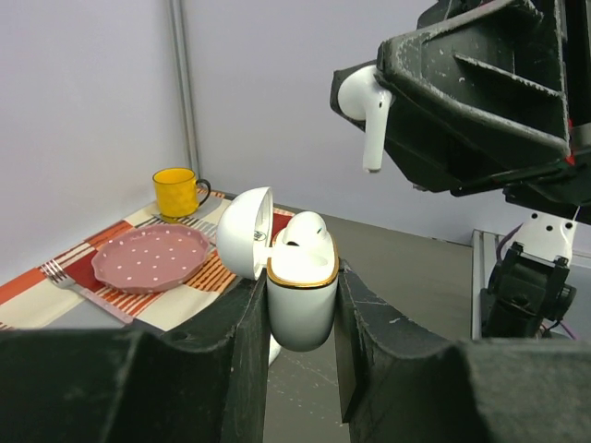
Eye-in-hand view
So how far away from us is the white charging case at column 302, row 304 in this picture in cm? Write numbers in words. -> eleven centimetres
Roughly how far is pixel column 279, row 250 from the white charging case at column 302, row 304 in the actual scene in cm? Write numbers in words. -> two centimetres
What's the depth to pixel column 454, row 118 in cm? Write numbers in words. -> eleven centimetres
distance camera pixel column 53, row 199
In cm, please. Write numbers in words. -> sixty-six centimetres
